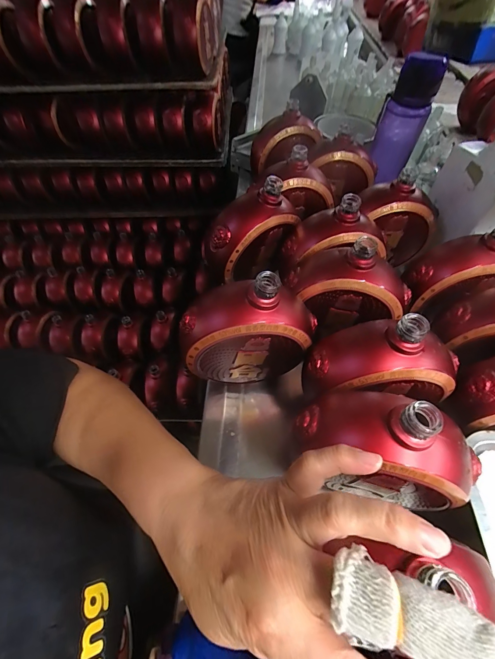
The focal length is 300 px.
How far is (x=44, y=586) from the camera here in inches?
7.00

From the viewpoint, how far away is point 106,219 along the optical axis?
1.019 m

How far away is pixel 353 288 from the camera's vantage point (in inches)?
12.06

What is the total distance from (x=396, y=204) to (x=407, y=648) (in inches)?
16.81

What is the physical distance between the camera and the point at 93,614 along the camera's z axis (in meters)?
0.196

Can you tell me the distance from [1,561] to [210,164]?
3.017 ft

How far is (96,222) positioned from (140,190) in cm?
21.5

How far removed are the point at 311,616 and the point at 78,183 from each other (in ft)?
3.703

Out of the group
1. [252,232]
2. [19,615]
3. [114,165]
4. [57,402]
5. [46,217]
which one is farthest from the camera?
[46,217]

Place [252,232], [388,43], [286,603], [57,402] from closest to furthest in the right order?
[286,603]
[57,402]
[252,232]
[388,43]

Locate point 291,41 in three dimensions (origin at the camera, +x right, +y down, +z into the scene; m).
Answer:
(0.206, -1.366, 1.402)

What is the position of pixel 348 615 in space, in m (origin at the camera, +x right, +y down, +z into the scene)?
(0.041, 0.115, 0.120)

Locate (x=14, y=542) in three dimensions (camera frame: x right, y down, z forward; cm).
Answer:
(-13.6, 12.4, 17.2)

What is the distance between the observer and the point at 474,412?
11.17 inches

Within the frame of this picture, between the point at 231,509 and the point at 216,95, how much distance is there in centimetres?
94.8

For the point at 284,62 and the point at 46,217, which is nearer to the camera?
the point at 46,217

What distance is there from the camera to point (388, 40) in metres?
1.251

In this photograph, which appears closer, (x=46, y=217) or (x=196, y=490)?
(x=196, y=490)

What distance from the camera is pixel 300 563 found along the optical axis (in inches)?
5.46

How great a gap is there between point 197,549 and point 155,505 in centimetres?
4.1

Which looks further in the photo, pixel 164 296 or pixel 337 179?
pixel 164 296

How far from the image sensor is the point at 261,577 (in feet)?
0.460

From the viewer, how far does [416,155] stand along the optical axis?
2.065ft
